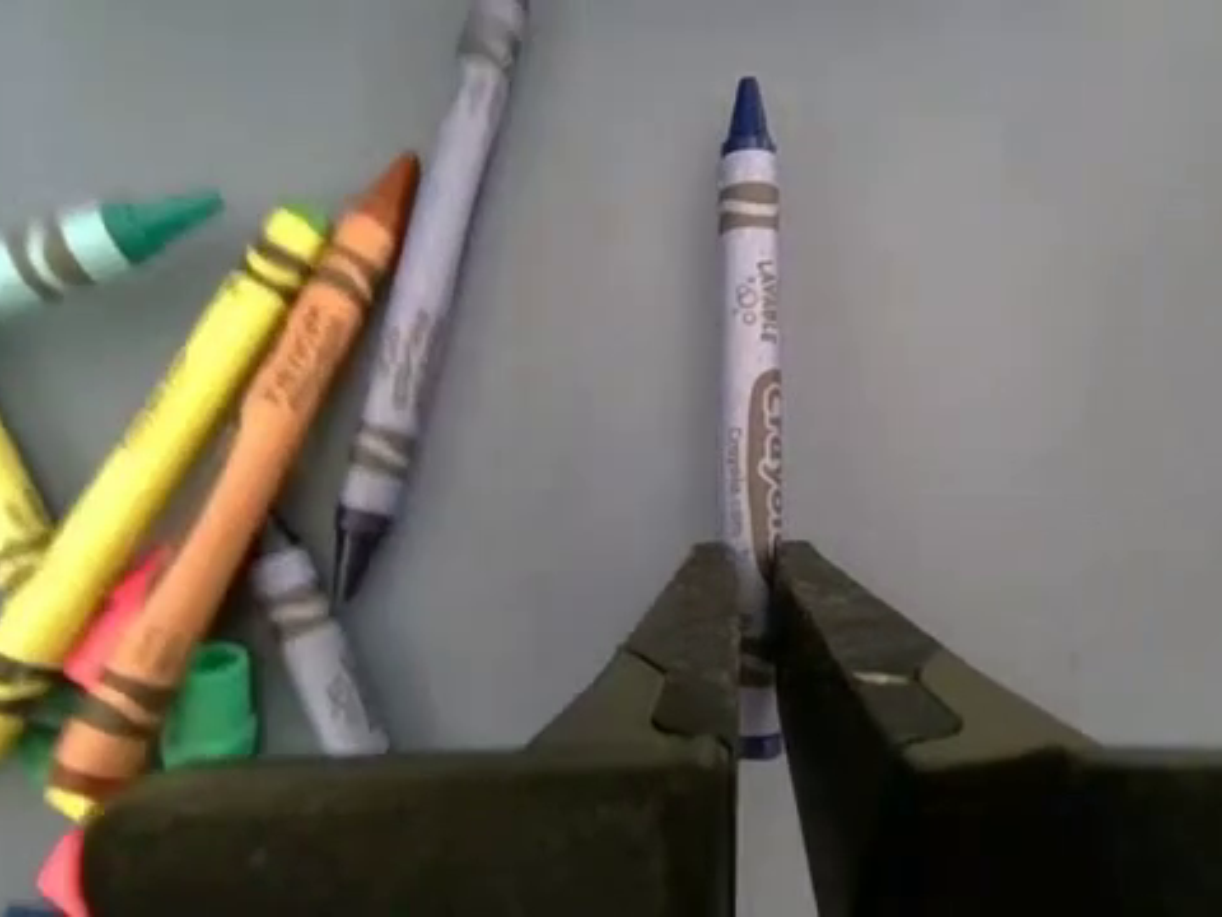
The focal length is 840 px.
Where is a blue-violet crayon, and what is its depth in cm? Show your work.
Pixel: (749, 306)
Edges: (746, 77), (756, 760)
Size in pixels = √((756 − 746)² + (760 − 77)²) = 683 px
Actual size ≈ 9.4 cm
Depth = focal length × actual size / size in pixels = 840 × 9.4 / 683 = 11.6 cm
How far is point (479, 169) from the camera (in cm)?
12.1
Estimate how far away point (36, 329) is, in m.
0.12
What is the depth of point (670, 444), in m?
0.13
